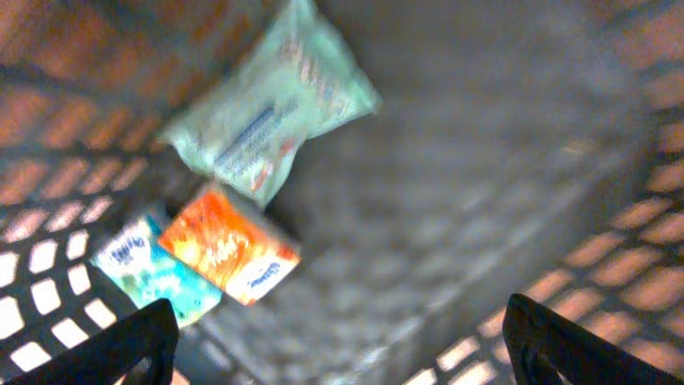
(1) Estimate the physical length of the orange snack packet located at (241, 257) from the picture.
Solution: 7 centimeters
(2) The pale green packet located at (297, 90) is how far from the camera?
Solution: 19 centimeters
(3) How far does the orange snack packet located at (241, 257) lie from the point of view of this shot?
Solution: 22 centimeters
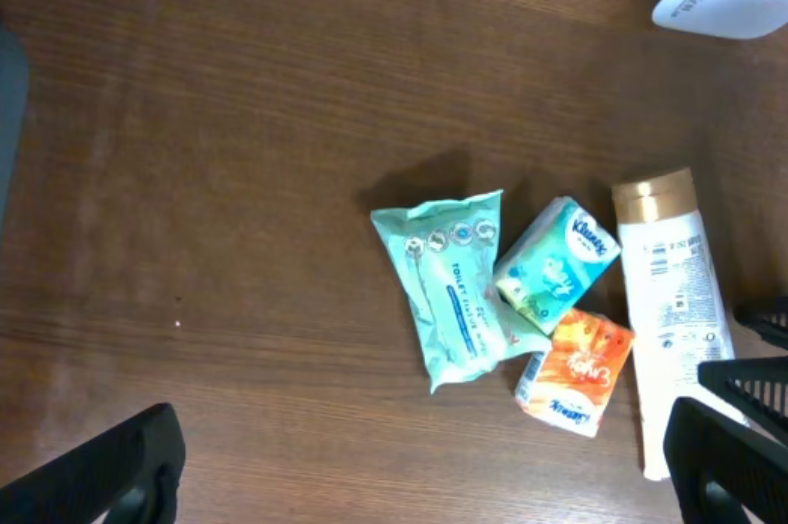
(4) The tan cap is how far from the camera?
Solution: 31 centimeters
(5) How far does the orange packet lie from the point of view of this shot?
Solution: 31 centimeters
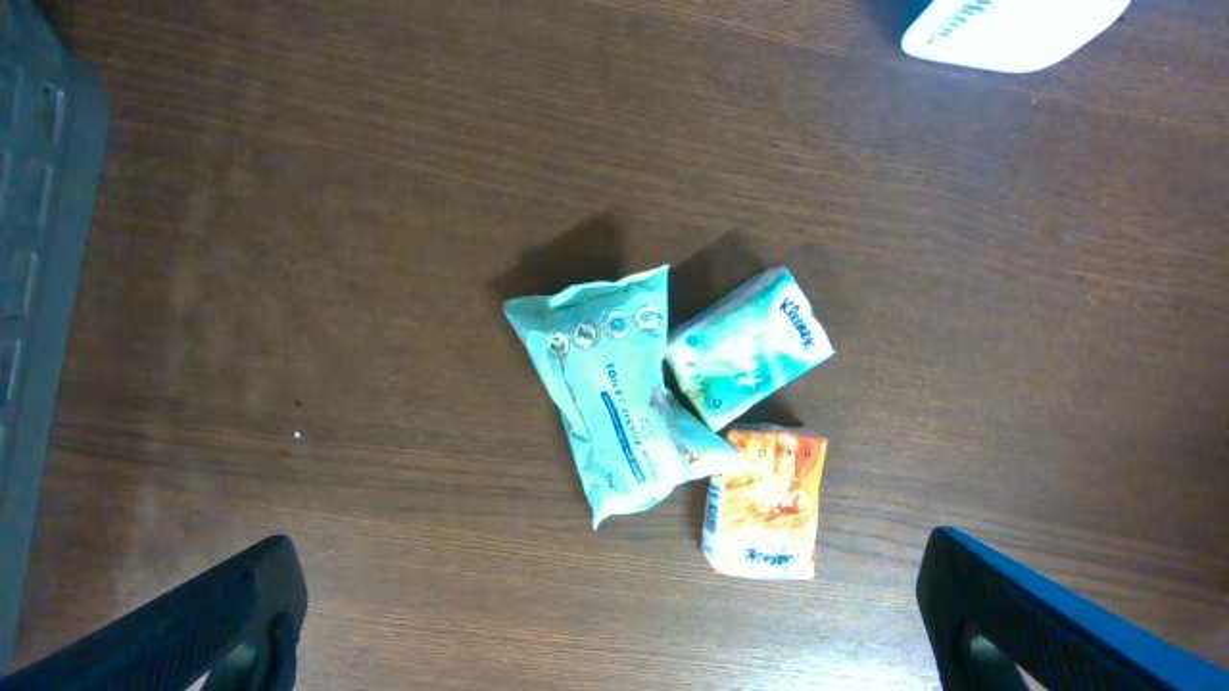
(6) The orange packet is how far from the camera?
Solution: 31 centimeters
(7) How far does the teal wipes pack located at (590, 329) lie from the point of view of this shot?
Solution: 29 centimeters
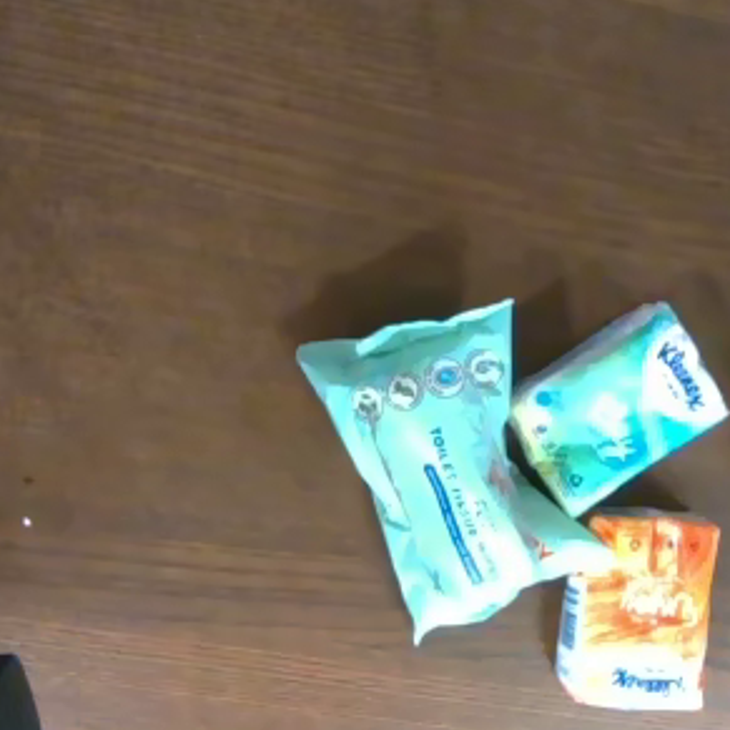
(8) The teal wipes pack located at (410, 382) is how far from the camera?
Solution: 29 centimeters
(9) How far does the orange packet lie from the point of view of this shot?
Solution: 31 centimeters
